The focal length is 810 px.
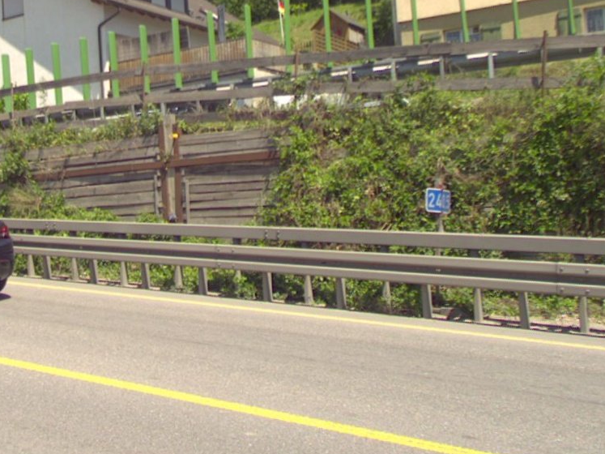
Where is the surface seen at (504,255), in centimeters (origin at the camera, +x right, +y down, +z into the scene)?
(228, 31, 1039)

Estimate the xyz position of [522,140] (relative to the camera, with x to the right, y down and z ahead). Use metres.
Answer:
(2.50, -1.00, 10.36)

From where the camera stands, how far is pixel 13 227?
8.26 metres

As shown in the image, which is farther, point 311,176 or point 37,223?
point 311,176

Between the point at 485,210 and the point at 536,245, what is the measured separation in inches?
59.0

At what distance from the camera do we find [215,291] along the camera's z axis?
1107 centimetres

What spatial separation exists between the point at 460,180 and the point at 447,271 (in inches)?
63.0

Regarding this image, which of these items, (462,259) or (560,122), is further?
(560,122)

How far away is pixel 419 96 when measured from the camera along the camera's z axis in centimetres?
1247

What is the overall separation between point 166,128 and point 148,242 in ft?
5.87

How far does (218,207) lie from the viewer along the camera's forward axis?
12.1 metres

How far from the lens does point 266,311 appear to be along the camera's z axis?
31.6 ft

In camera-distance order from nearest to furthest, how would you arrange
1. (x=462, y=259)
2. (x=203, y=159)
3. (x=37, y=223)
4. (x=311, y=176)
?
(x=37, y=223), (x=462, y=259), (x=311, y=176), (x=203, y=159)

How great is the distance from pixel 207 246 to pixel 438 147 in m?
3.10

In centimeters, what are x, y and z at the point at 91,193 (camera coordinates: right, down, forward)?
(-351, -54, 1317)

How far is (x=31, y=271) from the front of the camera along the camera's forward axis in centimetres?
832

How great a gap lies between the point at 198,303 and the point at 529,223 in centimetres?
397

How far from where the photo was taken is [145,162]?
41.7ft

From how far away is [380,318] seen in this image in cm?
944

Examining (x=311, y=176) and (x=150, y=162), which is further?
(x=150, y=162)

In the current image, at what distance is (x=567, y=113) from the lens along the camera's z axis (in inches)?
400

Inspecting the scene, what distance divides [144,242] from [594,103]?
21.2 feet

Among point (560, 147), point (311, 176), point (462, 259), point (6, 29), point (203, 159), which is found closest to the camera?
point (462, 259)
